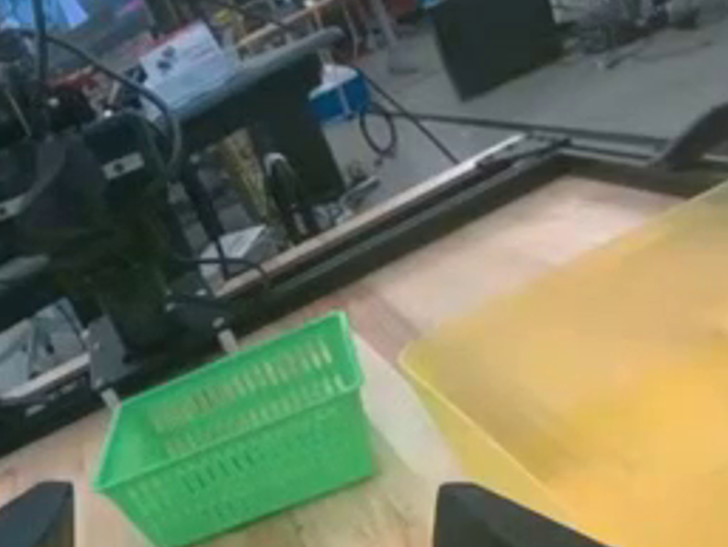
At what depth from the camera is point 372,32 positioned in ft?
15.214

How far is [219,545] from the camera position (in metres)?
0.473

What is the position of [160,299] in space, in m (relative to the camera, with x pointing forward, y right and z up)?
(0.731, -0.166, -0.020)

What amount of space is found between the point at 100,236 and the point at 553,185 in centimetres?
36.9

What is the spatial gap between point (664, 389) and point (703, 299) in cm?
5.5

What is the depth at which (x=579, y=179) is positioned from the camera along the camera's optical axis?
31.06 inches

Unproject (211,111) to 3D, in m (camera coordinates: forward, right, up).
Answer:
(1.298, -0.218, 0.225)

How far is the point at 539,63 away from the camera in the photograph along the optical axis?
197.35 inches

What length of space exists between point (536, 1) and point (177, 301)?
14.646ft

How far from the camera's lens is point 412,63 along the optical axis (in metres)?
4.767

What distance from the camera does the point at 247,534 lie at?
0.475 m

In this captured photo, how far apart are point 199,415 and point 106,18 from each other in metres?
0.765

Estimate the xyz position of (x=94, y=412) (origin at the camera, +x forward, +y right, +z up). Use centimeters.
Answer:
(73.8, -22.4, -11.5)

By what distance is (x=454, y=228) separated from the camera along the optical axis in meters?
0.805

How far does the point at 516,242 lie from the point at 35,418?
40.9 centimetres

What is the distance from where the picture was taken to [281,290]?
786 millimetres

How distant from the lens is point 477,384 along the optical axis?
46.1cm
